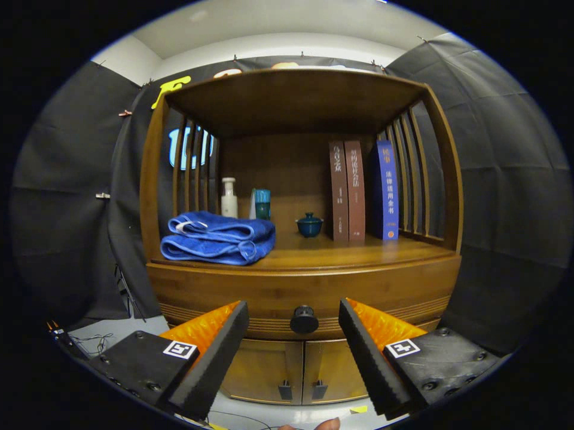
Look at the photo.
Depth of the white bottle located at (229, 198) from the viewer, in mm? From the viewpoint of this photo, the white bottle located at (229, 198) is 483 mm away.
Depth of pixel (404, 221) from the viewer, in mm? From the viewpoint of this photo, pixel (404, 221) is 429 mm away.
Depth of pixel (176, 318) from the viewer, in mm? From the viewpoint of this photo, pixel (176, 318) is 263 mm away.
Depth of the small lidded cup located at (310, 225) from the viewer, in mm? From the viewpoint of this photo, the small lidded cup located at (310, 225) is 478 mm away.
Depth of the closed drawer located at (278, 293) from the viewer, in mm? From the viewpoint of this photo, the closed drawer located at (278, 293) is 259 mm away.
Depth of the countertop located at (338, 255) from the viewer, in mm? From the viewpoint of this photo, the countertop located at (338, 255) is 311 mm away.
